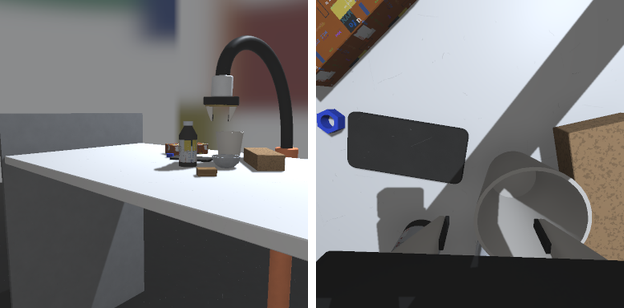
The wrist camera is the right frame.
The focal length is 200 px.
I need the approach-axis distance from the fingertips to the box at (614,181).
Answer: Roughly 9.0 cm.
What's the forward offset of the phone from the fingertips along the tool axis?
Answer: Roughly 13.2 cm.
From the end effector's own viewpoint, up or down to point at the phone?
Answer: Up.
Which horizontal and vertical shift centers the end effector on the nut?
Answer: 19.6 cm left, 4.7 cm up.
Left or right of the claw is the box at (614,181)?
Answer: Right.
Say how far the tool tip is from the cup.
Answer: Roughly 13.6 cm.
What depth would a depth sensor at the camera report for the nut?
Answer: Roughly 25.1 cm.
